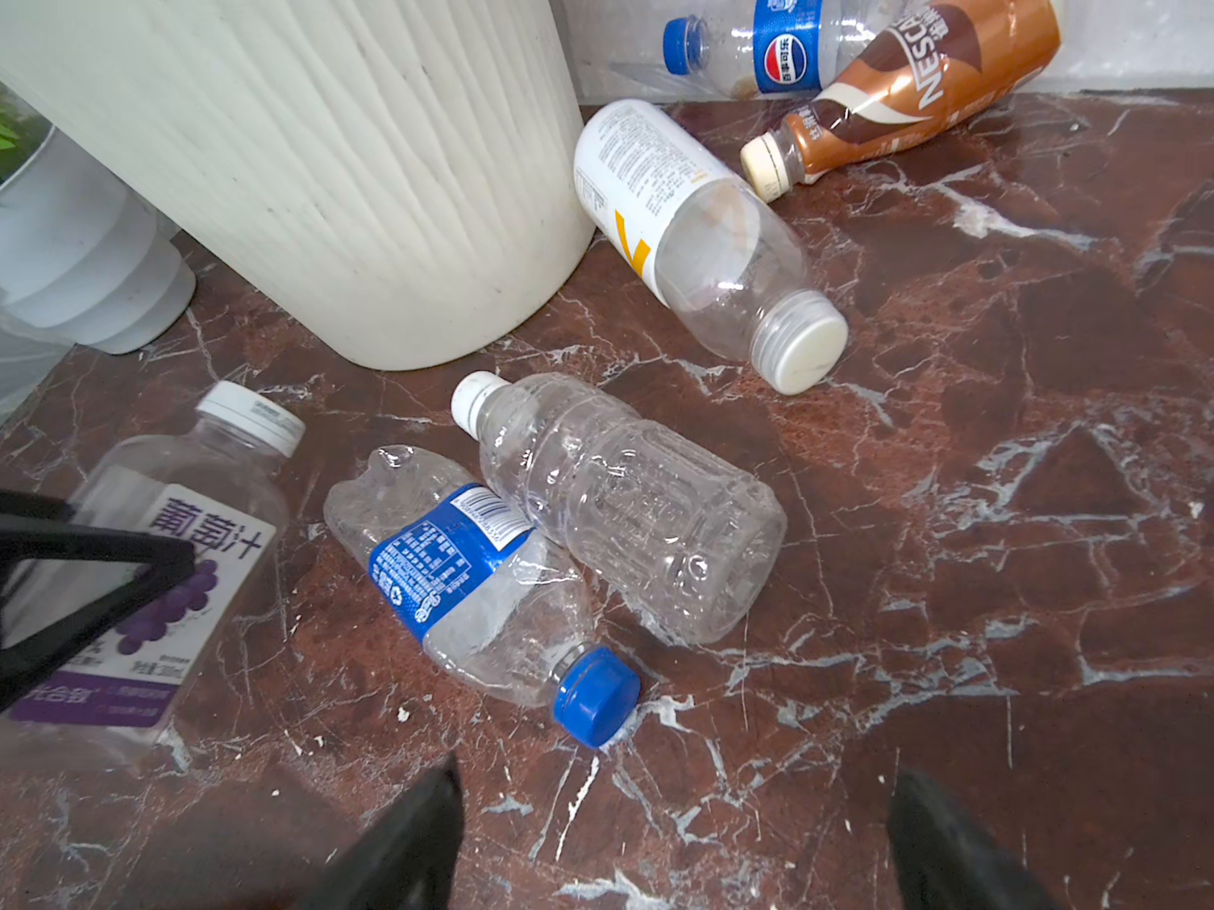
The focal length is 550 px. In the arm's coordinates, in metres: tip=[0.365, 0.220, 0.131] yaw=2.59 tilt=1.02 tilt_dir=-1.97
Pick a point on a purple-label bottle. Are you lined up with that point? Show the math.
Purple-label bottle: at (214, 595)
Spot straight below the gripper: (748, 810)
Offset right in the image ~ -0.211 m
Offset up in the image ~ 0.077 m
Image right, in the arm's axes = (cos(yaw), sin(yaw)) = (cos(2.59), sin(2.59)) = (-0.852, 0.524)
Image up, in the arm's axes = (-sin(yaw), cos(yaw)) = (-0.524, -0.852)
Move = offset right * image right + offset up * image up = -0.211 * (-0.852, 0.524) + 0.077 * (-0.524, -0.852) = (0.139, -0.176) m
Goal = tip + move = (0.365, 0.220) + (0.139, -0.176) = (0.504, 0.044) m
Distance to move = sqrt(0.139**2 + (-0.176)**2) = 0.224 m
Lined up (within 0.02 m)? 0.224 >= 0.02, so no
